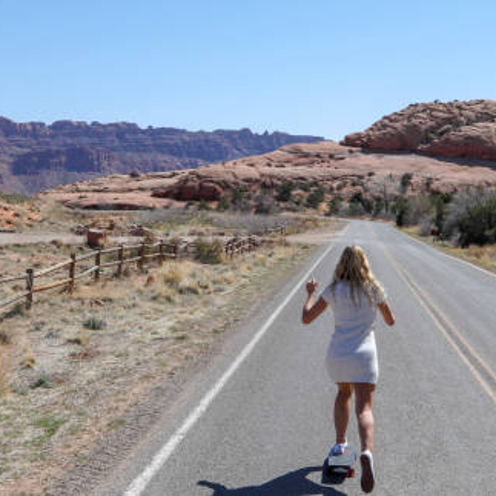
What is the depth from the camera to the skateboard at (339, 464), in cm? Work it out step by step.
Edge pixels: (323, 465), (355, 465)
True size parallel to the image plane ≈ 26.0 cm
Size in pixels = 355 − 323 = 32 px
Focal length ≈ 590 px
Distance = focal length × true size ÷ size in pixels = 590 × 26.0 ÷ 32 = 479.4 cm
